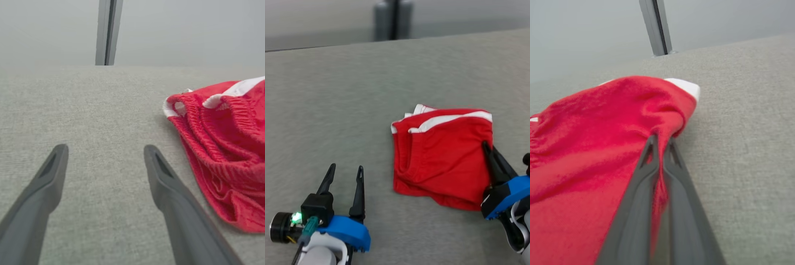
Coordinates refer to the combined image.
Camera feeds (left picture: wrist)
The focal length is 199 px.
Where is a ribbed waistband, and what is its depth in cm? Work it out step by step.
Pixel: (243, 130)
Edge pixels: (204, 164), (256, 126)
Size in the image = sqrt((256 - 204)^2 + (164 - 126)^2) = 64 px
Real size: about 5.2 cm
Distance = focal length * real size / size in the image = 199 * 5.2 / 64 = 16.2 cm
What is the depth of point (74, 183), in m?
0.140
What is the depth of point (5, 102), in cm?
20.4
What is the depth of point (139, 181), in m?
0.147
